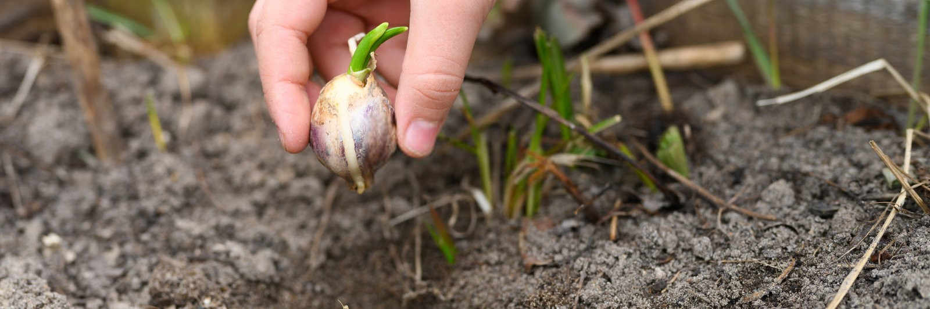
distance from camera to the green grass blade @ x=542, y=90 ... 276 millimetres.
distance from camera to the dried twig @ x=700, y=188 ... 264 millimetres.
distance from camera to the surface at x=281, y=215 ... 306 millimetres.
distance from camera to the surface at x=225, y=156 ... 337 millimetres.
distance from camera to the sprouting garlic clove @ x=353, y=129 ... 231 millimetres.
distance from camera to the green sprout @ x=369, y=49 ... 231 millimetres.
